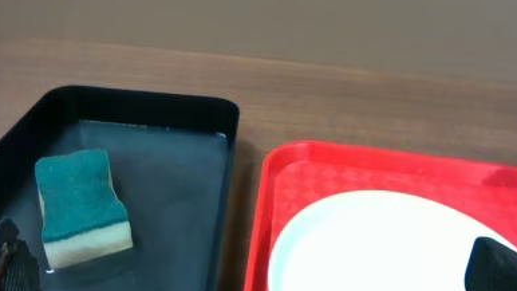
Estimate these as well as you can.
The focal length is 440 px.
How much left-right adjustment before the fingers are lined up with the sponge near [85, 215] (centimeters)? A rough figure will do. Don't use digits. eleven centimetres to the left
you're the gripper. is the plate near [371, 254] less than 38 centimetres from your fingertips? yes
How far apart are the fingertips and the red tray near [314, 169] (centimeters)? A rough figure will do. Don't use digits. thirty-one centimetres
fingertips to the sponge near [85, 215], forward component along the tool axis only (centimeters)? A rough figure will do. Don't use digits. sixteen centimetres
